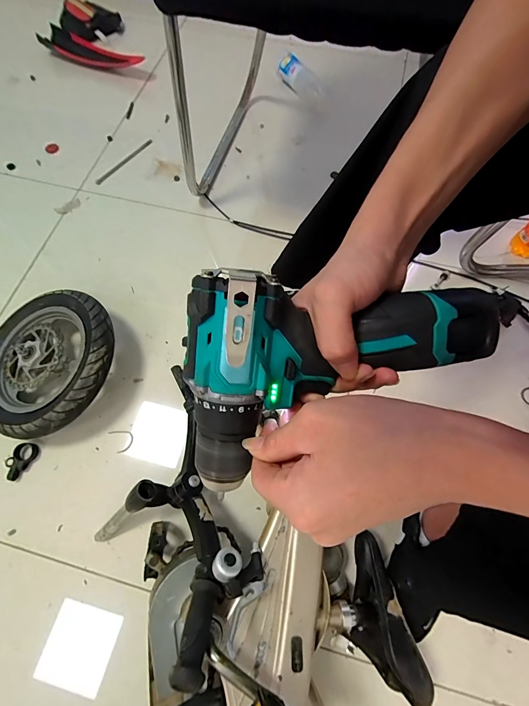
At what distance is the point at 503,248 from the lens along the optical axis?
2.655ft

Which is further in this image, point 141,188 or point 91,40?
point 91,40

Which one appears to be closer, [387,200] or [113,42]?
[387,200]

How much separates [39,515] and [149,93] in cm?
123.5

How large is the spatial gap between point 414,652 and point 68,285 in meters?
0.90

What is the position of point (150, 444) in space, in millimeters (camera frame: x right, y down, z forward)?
(-218, 175, 626)

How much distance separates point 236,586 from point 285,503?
31.2 cm

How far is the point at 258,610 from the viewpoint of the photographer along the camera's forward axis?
1.410 feet

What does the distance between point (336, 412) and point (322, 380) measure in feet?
0.19

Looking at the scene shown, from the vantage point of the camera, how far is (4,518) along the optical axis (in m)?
0.58

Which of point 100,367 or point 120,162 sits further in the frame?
point 120,162

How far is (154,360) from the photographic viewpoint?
0.70 m

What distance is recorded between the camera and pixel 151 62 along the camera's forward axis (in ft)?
3.42

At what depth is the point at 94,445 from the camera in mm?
630

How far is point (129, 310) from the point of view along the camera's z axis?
2.429 ft

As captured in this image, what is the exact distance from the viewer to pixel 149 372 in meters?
0.69

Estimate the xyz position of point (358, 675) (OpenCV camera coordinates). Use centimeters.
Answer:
(14.7, 50.8, 51.2)

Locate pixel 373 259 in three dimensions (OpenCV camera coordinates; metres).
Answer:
(0.068, -0.058, 0.201)

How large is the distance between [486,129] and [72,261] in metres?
0.81

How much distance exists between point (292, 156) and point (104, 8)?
0.86 meters

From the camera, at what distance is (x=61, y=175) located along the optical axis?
87.8 cm

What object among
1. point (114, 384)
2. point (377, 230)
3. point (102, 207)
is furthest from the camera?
point (102, 207)

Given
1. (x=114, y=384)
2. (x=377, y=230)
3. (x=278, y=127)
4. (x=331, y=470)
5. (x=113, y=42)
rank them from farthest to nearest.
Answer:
(x=113, y=42), (x=278, y=127), (x=114, y=384), (x=377, y=230), (x=331, y=470)
